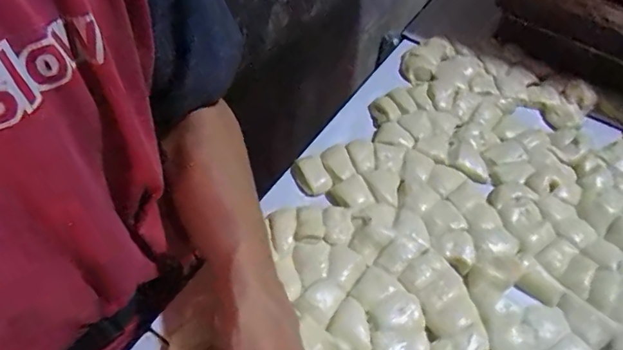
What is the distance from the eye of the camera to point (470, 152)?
20.27 inches

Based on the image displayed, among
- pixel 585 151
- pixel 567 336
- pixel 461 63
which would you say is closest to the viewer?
pixel 567 336

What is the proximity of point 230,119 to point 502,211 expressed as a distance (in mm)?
287

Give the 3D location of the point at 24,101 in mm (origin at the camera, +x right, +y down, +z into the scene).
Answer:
(-141, -36, 224)

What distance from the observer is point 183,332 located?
37.2 centimetres

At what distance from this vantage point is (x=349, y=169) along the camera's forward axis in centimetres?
48.8

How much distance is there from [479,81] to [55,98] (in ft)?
1.635

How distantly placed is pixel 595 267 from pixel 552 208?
0.227ft

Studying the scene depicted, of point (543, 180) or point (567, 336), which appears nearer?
point (567, 336)

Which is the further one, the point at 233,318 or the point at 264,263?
the point at 264,263

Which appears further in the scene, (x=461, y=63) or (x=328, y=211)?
(x=461, y=63)

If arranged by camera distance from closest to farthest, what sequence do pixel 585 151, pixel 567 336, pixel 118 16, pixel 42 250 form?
1. pixel 118 16
2. pixel 42 250
3. pixel 567 336
4. pixel 585 151

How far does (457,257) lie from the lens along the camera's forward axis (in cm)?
43.0

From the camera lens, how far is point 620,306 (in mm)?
403

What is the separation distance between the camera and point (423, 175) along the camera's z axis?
1.574ft

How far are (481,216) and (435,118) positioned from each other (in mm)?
133

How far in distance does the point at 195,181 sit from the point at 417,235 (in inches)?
8.56

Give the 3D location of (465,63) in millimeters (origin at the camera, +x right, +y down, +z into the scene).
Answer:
(204, -148, 605)

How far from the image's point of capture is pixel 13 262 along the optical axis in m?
0.272

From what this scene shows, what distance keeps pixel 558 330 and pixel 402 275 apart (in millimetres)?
138

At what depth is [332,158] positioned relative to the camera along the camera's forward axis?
494 mm

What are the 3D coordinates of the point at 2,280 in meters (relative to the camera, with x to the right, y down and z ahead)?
(-0.185, 0.063, 0.274)

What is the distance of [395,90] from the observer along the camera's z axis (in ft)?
1.851
